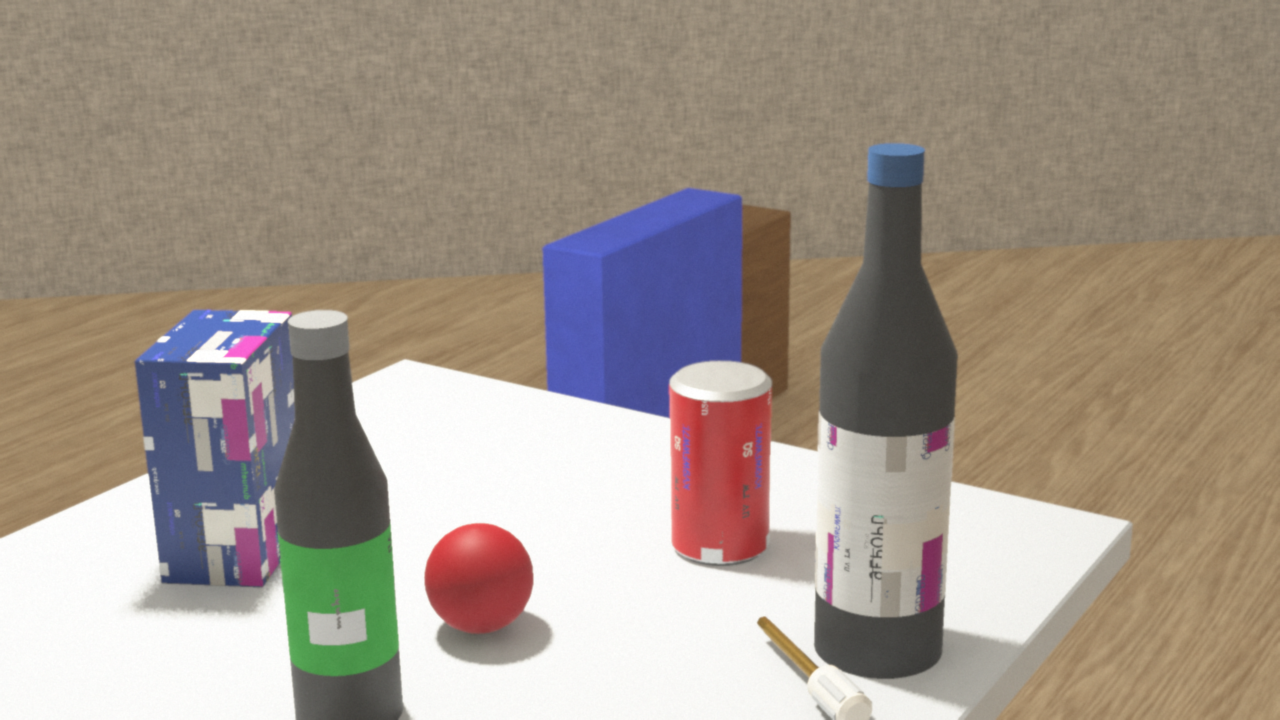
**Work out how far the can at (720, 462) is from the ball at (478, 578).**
18.2 cm

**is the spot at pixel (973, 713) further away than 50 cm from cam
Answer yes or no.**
yes

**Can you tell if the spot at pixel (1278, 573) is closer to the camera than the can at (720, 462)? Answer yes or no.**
no

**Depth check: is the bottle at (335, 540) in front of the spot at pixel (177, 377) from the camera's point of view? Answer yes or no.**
yes

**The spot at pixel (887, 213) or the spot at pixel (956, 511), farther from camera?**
the spot at pixel (956, 511)

